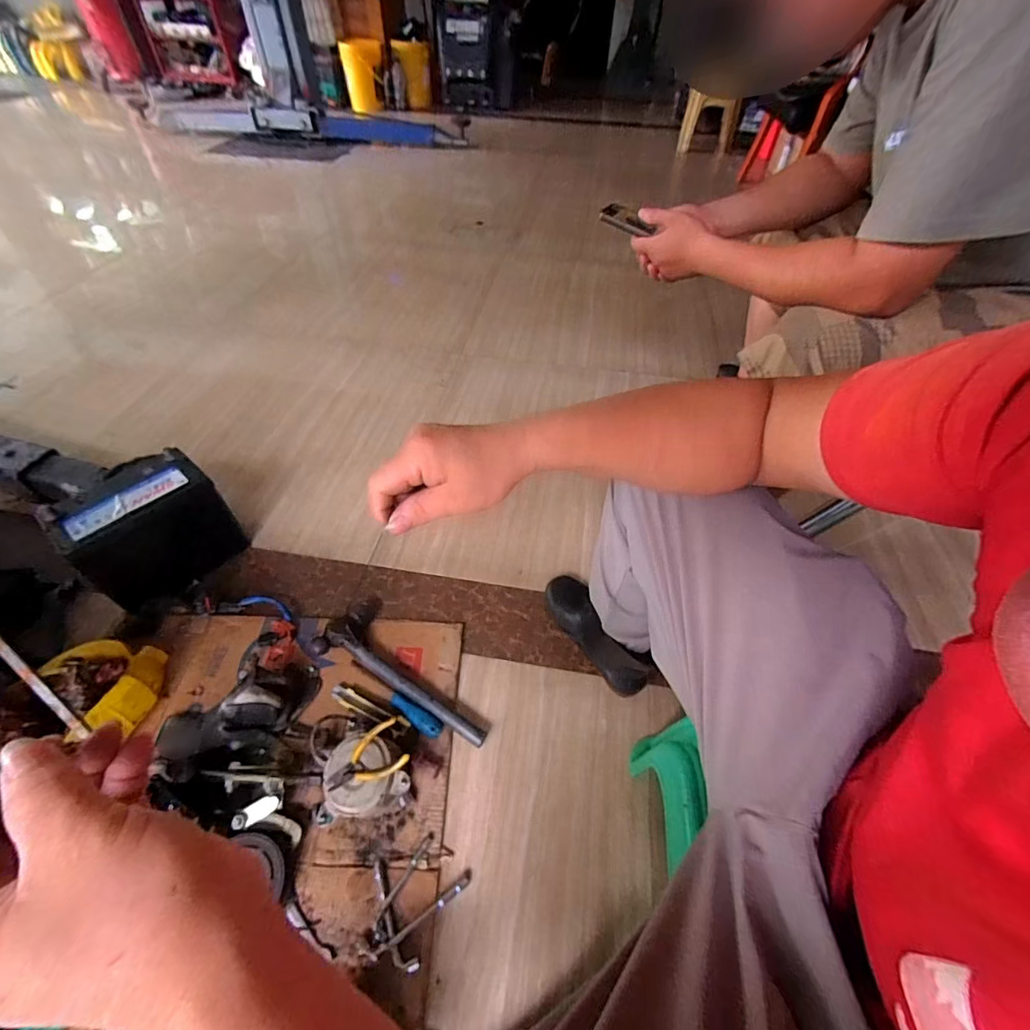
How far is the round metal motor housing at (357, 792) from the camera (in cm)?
66.0
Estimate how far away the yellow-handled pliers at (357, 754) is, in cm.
63.8
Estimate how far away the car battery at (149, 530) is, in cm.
86.6
